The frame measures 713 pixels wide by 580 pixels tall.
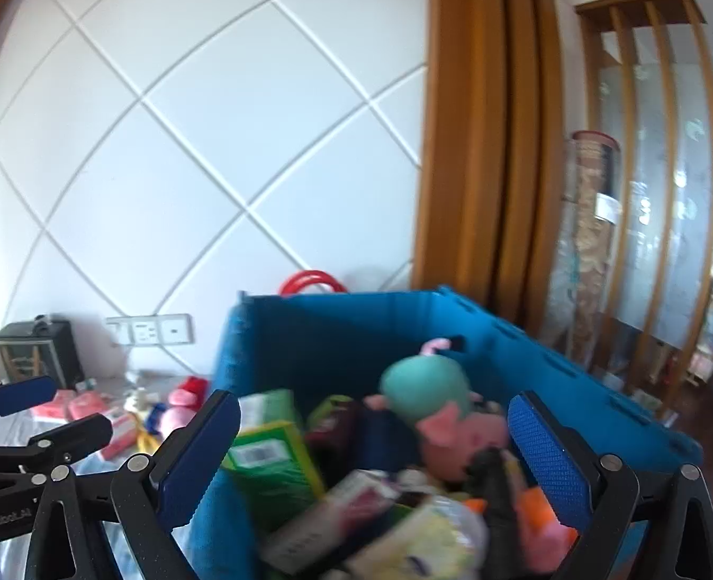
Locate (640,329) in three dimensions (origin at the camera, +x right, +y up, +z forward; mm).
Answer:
(1020, -138, 841)

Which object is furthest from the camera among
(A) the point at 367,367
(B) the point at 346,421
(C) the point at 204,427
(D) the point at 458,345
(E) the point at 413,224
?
(E) the point at 413,224

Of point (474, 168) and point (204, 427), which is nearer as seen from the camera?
point (204, 427)

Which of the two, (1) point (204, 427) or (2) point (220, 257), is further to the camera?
(2) point (220, 257)

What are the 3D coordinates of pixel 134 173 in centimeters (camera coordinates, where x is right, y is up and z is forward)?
(-50.5, 26.3, 58.0)

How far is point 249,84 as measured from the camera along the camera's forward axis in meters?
0.607

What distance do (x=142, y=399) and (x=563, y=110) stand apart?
1.277 m

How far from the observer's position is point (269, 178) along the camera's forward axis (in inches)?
27.16

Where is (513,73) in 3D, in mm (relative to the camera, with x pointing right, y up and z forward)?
(401, 575, 648)

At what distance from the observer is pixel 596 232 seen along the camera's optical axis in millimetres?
834

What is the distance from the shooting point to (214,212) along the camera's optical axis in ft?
2.205

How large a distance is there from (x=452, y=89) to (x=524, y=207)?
1.180 ft

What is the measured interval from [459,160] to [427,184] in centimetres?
10.7

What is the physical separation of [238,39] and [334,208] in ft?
1.620

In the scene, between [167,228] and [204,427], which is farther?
[167,228]

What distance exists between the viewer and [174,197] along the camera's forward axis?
63.0 cm

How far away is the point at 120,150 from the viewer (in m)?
0.552

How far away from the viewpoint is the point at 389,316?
60.3cm

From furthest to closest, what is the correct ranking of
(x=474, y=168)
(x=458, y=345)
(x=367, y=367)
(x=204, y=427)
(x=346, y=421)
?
(x=474, y=168) → (x=367, y=367) → (x=458, y=345) → (x=346, y=421) → (x=204, y=427)

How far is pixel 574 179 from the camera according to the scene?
82.8 cm

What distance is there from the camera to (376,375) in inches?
24.34

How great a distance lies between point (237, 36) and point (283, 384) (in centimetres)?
77.3

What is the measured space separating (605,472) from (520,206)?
0.838 m
